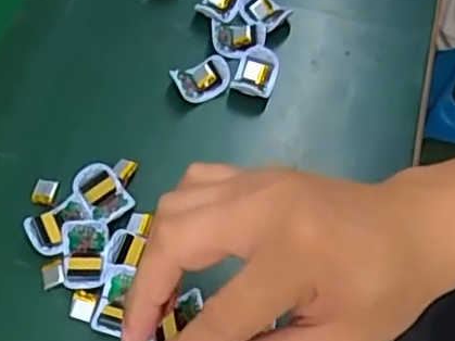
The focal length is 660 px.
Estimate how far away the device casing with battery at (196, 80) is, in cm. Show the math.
Endpoints: (176, 89), (230, 70)
Real size ≈ 4.4 cm
Size in pixels = √((230 − 176)² + (89 − 70)²) = 57 px
Distance = focal length × real size / size in pixels = 660 × 4.4 / 57 = 50.9 cm
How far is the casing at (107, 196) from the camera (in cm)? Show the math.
Endpoints: (84, 167), (119, 217)
Real size ≈ 4.2 cm
Size in pixels = √((119 − 84)² + (217 − 167)²) = 61 px
Distance = focal length × real size / size in pixels = 660 × 4.2 / 61 = 45.4 cm
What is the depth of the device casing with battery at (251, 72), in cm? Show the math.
Endpoints: (266, 47), (247, 95)
Real size ≈ 4.0 cm
Size in pixels = √((266 − 247)² + (95 − 47)²) = 52 px
Distance = focal length × real size / size in pixels = 660 × 4.0 / 52 = 50.8 cm
